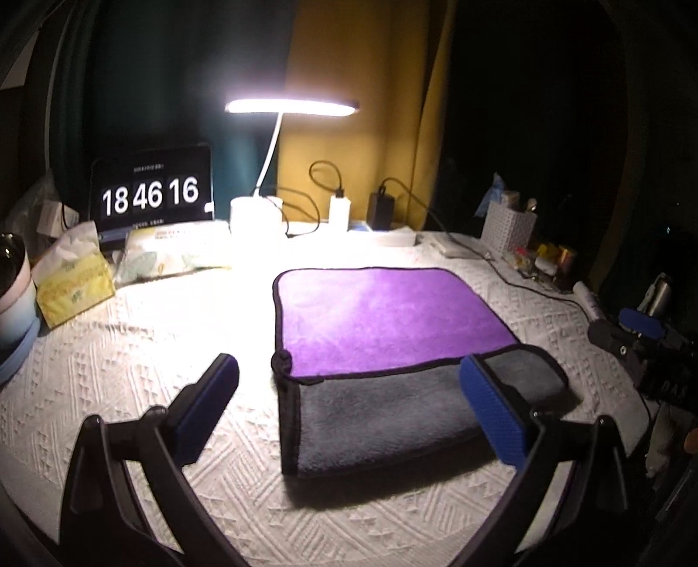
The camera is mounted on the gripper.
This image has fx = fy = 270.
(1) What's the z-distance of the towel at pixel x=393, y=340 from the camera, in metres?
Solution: About 0.282 metres.
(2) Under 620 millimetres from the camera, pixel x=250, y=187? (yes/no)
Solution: Yes.
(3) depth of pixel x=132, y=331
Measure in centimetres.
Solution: About 22.4 centimetres.
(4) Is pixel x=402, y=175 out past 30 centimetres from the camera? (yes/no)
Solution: Yes.
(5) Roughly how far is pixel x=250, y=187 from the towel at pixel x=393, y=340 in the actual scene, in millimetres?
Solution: About 382 millimetres.
